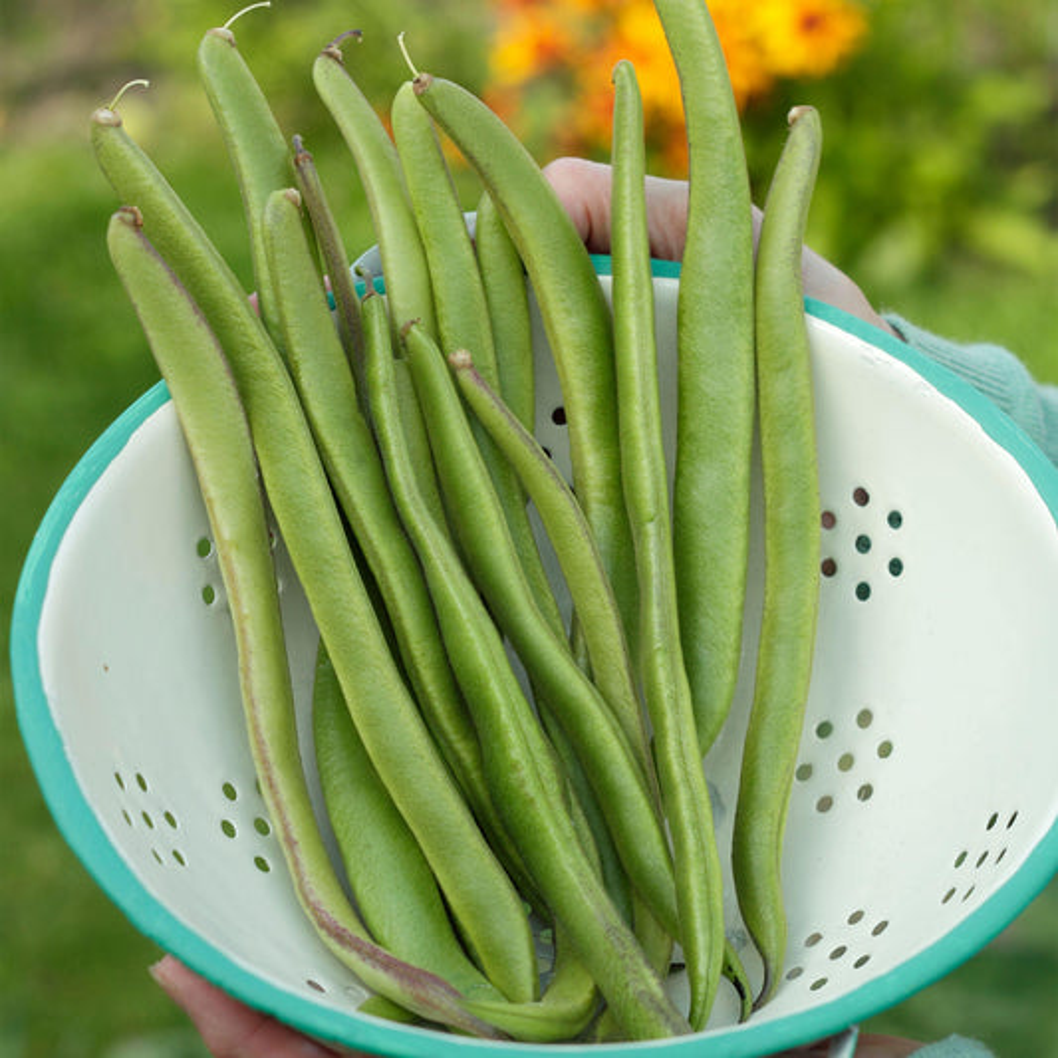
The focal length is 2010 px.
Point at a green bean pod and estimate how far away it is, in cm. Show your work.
Location: (660, 570)
Edge pixels: (620, 70), (699, 1023)
Apparent size = sqrt((699 - 620)^2 + (1023 - 70)^2) = 956 px
Actual size: about 21.5 cm
Distance from the camera = focal length * actual size / apparent size = 2010 * 21.5 / 956 = 45.2 cm
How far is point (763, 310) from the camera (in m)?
0.47
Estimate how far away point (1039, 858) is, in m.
0.40
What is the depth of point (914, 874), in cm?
44.7
